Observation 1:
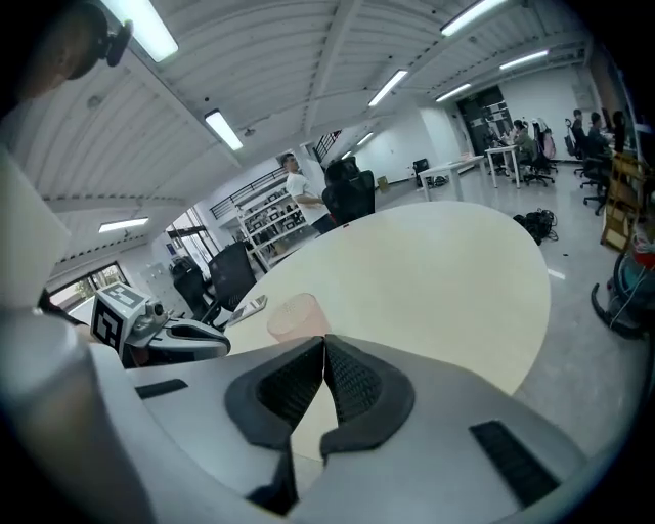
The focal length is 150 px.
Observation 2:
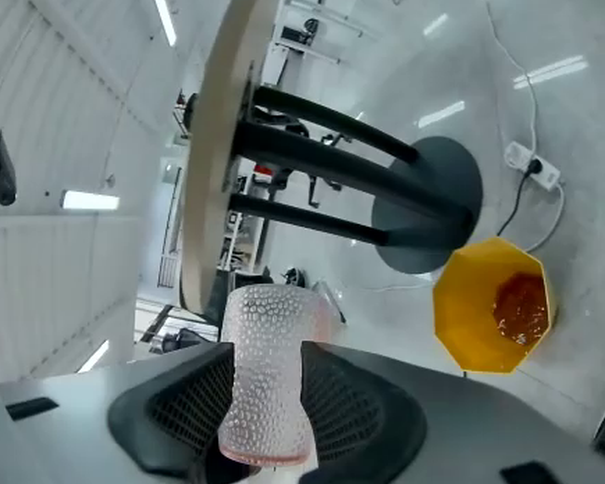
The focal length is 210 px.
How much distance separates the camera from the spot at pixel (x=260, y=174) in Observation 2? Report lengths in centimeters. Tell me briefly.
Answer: 405 cm from the camera.
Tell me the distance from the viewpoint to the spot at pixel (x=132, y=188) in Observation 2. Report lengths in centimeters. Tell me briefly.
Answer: Maybe 342 cm.
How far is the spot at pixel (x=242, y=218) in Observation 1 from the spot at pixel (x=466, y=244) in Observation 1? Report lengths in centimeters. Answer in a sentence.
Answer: I get 424 cm.
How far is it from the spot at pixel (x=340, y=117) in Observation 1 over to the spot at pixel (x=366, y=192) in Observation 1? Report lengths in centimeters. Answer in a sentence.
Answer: My estimate is 408 cm.
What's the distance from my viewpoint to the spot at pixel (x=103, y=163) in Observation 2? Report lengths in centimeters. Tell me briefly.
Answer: Depth: 229 cm.
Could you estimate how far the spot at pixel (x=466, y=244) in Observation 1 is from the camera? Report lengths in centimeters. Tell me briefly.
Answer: Somewhere near 29 cm.
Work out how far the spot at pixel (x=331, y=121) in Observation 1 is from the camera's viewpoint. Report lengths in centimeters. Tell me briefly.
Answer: 351 cm, roughly.
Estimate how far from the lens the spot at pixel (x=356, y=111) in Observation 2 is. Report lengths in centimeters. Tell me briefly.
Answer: 148 cm, roughly.
